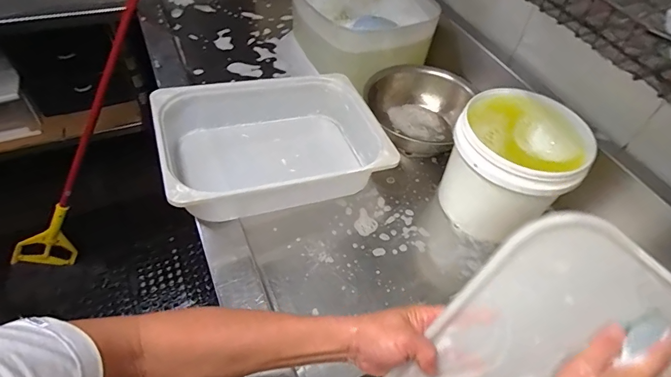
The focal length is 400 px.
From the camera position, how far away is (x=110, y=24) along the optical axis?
3.658ft

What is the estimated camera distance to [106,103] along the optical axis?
1391 mm

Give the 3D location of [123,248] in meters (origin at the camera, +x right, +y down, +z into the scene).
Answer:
(-0.788, 0.224, 1.476)

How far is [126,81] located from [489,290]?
1312 mm

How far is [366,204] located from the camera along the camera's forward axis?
781 millimetres

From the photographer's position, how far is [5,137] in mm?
1282

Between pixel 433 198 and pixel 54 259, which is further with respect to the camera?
pixel 54 259

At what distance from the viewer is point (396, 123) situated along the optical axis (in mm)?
966

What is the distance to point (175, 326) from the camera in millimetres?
398

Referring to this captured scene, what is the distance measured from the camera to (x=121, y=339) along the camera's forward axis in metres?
0.37

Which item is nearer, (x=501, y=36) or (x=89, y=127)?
(x=501, y=36)

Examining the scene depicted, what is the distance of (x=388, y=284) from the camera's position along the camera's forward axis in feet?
2.23

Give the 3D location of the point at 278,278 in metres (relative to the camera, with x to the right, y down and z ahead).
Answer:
(-0.097, 0.155, 0.683)

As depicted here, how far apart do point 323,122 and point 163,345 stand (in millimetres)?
612

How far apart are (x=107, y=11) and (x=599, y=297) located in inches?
49.24

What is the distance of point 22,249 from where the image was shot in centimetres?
133.0

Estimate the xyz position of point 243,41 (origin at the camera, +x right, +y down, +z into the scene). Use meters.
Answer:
(-0.253, -0.401, 1.084)

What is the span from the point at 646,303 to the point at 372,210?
44.3 cm

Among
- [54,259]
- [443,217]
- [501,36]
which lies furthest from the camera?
[54,259]

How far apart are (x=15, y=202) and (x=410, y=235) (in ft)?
4.66

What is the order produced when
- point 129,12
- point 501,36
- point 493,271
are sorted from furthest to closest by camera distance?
point 129,12 → point 501,36 → point 493,271

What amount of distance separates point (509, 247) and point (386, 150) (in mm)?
376
